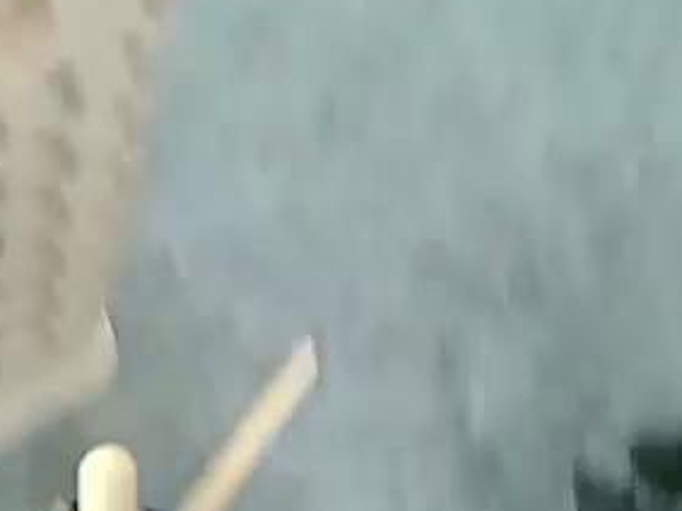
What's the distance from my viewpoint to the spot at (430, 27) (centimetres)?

37.0 centimetres

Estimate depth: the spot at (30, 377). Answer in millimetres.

263 millimetres

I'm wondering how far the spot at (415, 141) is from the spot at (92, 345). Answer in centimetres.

12.3 centimetres

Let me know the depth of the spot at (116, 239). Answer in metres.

0.247 metres

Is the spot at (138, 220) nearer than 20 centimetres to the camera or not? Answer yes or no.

No

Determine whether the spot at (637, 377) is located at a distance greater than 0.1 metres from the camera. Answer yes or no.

Yes

